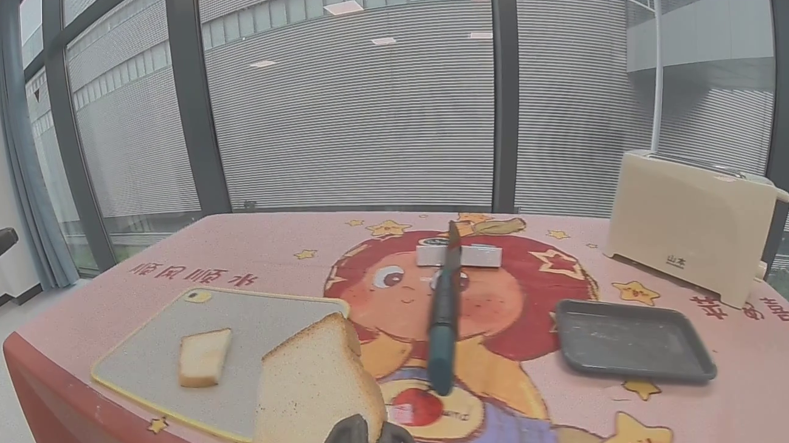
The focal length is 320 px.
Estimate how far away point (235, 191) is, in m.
1.68
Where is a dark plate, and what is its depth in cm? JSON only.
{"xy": [608, 339], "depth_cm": 25.5}
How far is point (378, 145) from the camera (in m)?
1.37
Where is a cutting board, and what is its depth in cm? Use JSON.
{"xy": [138, 368], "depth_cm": 27.2}
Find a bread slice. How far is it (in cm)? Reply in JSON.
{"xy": [202, 352], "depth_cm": 28.1}
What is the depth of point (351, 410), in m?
0.09
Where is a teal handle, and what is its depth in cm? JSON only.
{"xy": [442, 336], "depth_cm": 22.8}
